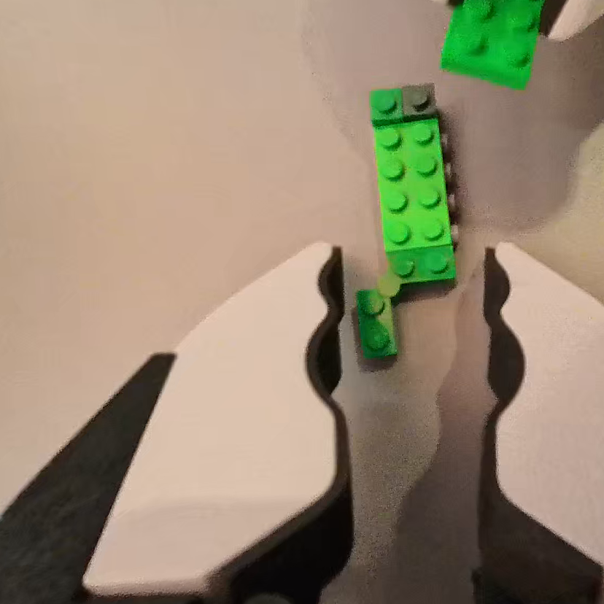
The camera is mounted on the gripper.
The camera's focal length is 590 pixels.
1. Pixel <554, 519> is how far from the camera (mm)?
64 mm
2. How far is pixel <578, 308> from me, looking through this camera (mm)?
97 mm
3. Who's farther from the camera here, pixel <361, 574> or pixel <95, 135>?
Pixel <95, 135>
4. What distance separates pixel <578, 308> from pixel <361, 574> (mm)?
82 mm
